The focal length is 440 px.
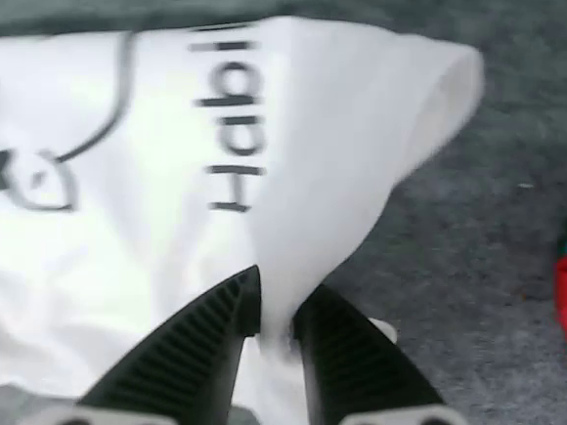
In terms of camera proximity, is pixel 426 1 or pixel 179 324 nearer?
pixel 179 324

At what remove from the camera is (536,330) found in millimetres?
176

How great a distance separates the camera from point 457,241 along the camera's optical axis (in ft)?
0.527

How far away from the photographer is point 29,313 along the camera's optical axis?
175mm

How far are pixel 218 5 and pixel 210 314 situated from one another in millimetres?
92

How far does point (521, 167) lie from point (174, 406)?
5.12 inches

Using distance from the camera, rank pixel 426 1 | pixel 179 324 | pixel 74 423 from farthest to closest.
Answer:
pixel 426 1 > pixel 179 324 > pixel 74 423

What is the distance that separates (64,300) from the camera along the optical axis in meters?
0.172

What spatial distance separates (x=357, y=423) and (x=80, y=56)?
0.133 meters

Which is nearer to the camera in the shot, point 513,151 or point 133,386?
point 133,386

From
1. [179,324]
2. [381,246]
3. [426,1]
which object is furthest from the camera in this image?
[381,246]

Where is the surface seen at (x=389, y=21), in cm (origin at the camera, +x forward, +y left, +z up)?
(13.4, -3.3, 5.9)

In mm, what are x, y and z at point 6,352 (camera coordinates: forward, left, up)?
(182, 111, -56)

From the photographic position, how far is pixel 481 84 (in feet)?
0.456

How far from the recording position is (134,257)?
0.533 ft

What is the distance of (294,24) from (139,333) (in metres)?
0.125

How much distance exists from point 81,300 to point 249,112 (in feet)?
0.321

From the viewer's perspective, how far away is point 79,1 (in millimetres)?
140

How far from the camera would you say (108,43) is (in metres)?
0.143

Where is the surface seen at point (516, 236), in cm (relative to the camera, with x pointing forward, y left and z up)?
(15.8, -8.5, -0.9)

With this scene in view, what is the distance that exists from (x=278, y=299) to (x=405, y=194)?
5.8 cm

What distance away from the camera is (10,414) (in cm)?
22.0

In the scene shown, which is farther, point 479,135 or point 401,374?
point 479,135
